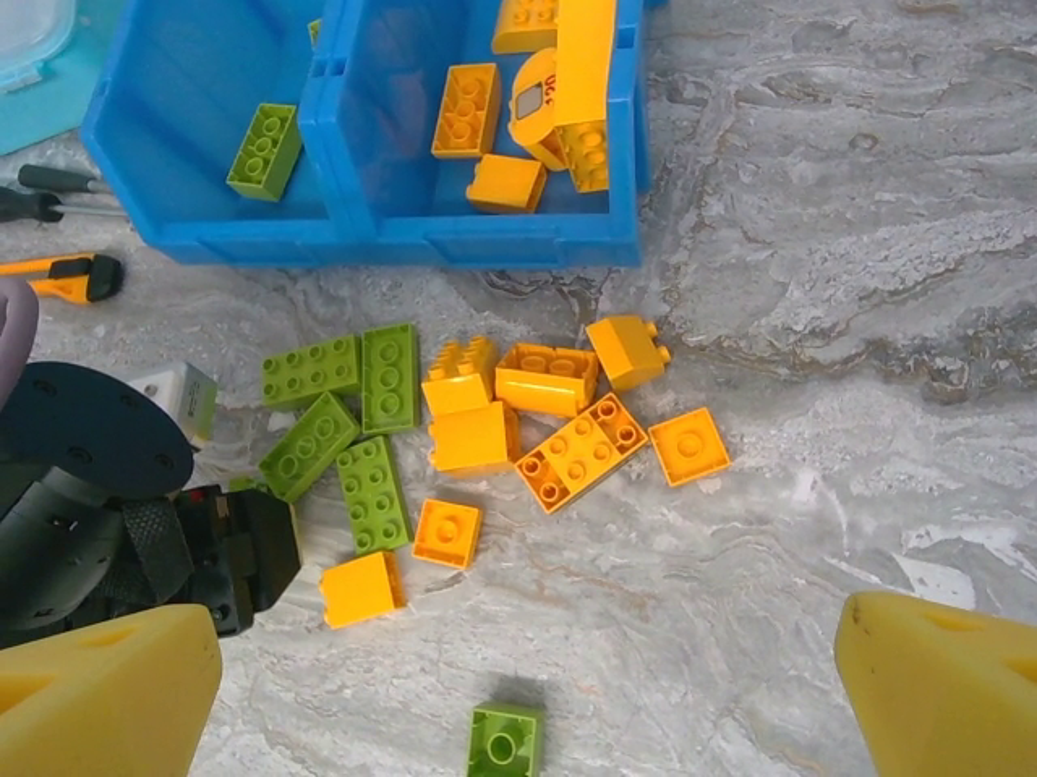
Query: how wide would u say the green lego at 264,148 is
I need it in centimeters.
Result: roughly 3.9 cm
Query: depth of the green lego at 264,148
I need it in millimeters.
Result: roughly 433 mm
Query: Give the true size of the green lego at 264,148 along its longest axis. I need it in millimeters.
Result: roughly 71 mm
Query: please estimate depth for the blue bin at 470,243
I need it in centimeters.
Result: roughly 33.6 cm
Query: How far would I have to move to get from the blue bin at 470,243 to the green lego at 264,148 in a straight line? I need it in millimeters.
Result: roughly 199 mm
